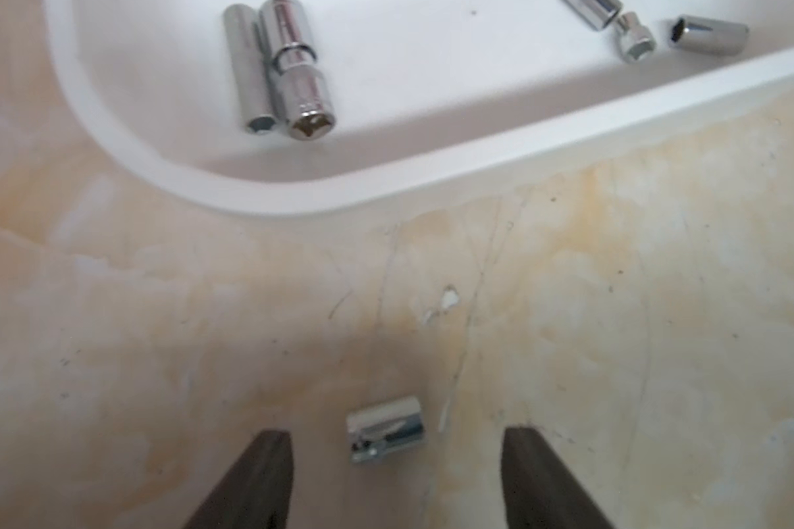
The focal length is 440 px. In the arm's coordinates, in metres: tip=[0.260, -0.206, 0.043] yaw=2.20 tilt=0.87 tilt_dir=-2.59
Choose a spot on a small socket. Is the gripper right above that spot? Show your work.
Small socket: pixel (385, 429)
Going straight down, the gripper lands at: (385, 440)
Gap right in the image ~ 0.000 m
Gap up in the image ~ 0.002 m
Image right, in the arm's axes = (cos(yaw), sin(yaw)) = (cos(2.20), sin(2.20)) = (-0.589, 0.808)
Image up, in the arm's axes = (-sin(yaw), cos(yaw)) = (-0.808, -0.589)
Move = gap right * image right + gap up * image up = 0.000 * (-0.589, 0.808) + 0.002 * (-0.808, -0.589) = (-0.002, -0.001) m
New position = tip + move = (0.260, -0.206) + (-0.002, -0.001) = (0.258, -0.207) m
Distance to move = sqrt((-0.002)**2 + (-0.001)**2) = 0.002 m
Lined up (within 0.02 m)? 0.002 < 0.02, so yes
